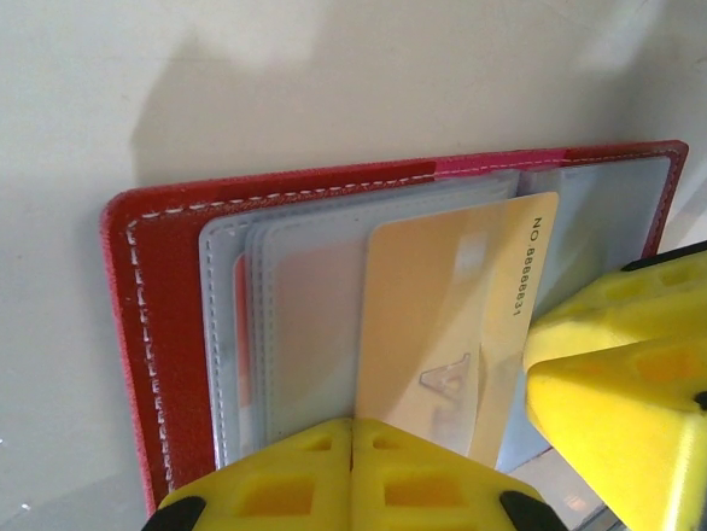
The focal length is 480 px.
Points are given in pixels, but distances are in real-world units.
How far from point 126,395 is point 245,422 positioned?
1.9cm

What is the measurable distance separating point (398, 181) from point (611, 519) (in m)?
0.29

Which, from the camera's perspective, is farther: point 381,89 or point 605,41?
point 605,41

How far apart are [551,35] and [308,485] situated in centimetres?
9.9

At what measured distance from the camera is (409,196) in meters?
0.09

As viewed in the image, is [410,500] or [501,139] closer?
[410,500]

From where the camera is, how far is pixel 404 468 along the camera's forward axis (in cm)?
7.1

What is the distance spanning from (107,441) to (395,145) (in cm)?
6.9

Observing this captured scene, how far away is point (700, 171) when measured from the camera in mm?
170

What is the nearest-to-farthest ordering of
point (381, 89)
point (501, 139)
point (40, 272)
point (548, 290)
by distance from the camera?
point (40, 272), point (381, 89), point (501, 139), point (548, 290)

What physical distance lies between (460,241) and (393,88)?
0.105 ft

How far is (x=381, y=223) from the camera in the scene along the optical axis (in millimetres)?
82

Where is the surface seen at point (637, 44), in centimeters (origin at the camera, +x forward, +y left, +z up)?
(11.9, -7.1, 5.5)

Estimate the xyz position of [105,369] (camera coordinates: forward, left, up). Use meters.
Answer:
(0.070, 0.037, -0.016)

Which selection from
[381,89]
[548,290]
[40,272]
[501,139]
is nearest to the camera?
[40,272]

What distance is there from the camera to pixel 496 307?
110mm

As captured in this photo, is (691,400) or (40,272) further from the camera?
(691,400)

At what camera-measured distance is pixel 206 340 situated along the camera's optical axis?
70 millimetres

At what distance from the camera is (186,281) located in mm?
66

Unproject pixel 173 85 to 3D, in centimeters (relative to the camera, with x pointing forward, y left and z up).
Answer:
(6.1, 2.4, 2.4)

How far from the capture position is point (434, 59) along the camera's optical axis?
0.08 meters

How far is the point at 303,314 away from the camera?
0.08 m

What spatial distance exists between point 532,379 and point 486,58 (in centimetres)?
7.1
